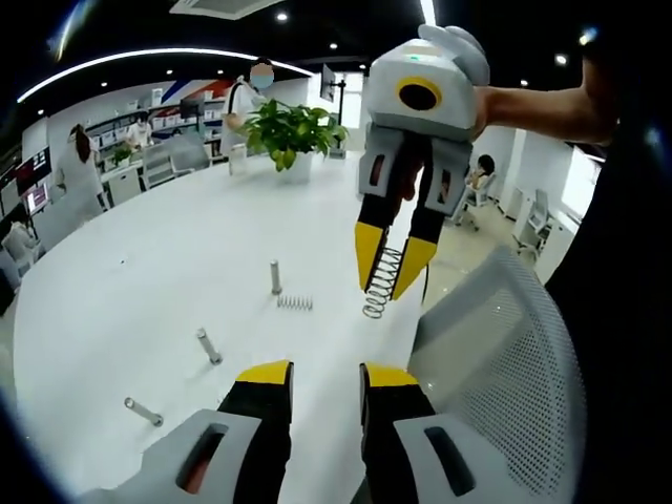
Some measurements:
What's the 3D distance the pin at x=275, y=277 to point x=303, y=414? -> 7.6 in.
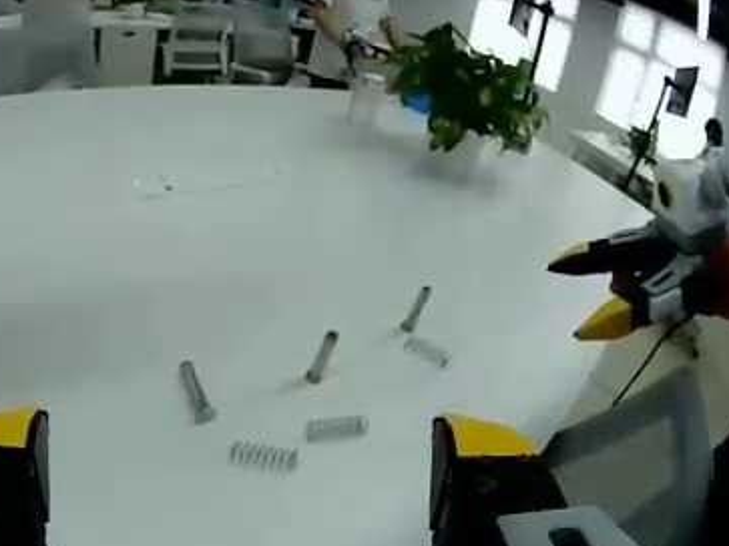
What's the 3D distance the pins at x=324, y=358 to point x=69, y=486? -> 9.2 in.
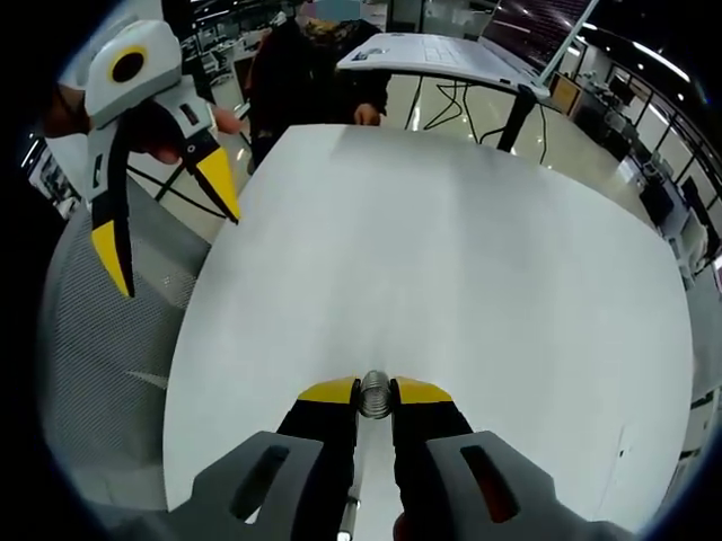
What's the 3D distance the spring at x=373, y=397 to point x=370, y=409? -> 0.3 in.
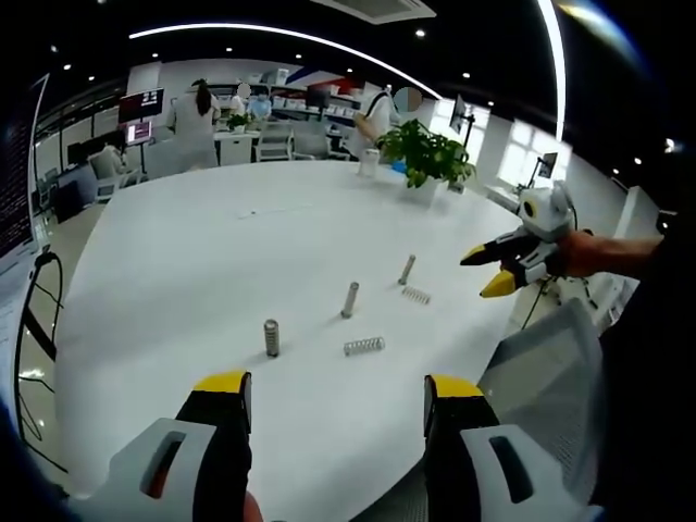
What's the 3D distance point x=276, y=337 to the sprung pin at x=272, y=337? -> 0.2 in.
